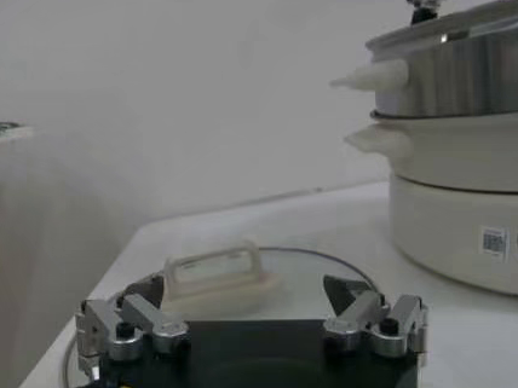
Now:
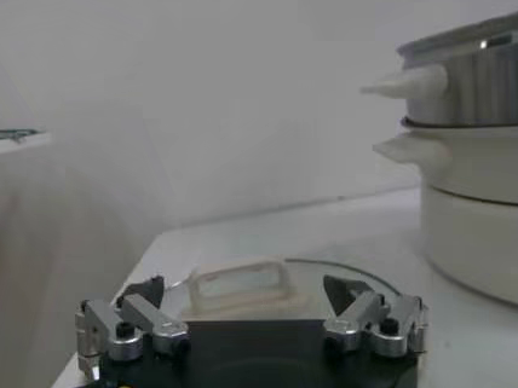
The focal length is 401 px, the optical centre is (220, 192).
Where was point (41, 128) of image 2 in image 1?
[22, 121]
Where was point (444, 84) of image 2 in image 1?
[406, 77]
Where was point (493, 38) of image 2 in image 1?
[452, 32]
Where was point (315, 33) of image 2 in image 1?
[294, 27]
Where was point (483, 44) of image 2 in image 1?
[443, 38]
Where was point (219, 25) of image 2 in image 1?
[200, 19]
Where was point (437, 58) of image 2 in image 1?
[401, 52]
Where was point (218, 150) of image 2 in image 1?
[200, 142]
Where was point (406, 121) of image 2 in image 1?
[374, 113]
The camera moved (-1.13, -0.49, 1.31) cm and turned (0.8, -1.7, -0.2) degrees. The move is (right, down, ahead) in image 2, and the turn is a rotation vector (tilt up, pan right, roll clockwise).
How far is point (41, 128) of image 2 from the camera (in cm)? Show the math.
In image 1: (22, 121)
Lens distortion: small
With the camera's turn undone = (22, 121) rotated by (-0.8, 1.7, 0.2) degrees = (37, 127)
Parallax in x = 37 - 41 = -4 px, too small to triangulate
Estimated depth ~ 72.8 cm
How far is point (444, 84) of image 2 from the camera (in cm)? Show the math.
In image 1: (406, 77)
Lens distortion: small
With the camera's turn undone = (406, 77) rotated by (-0.8, 1.7, 0.2) degrees = (420, 82)
Parallax in x = 420 - 444 = -24 px
Pixels from centre = 420 - 220 = 200 px
Depth = (focal length * move right - pixels from centre * move ahead) / parallax = (401 * (-1.13) - 200 * 1.31) / (-24) = (-453.13 - 262) / (-24) = -715.13 / (-24) = 29.8 cm
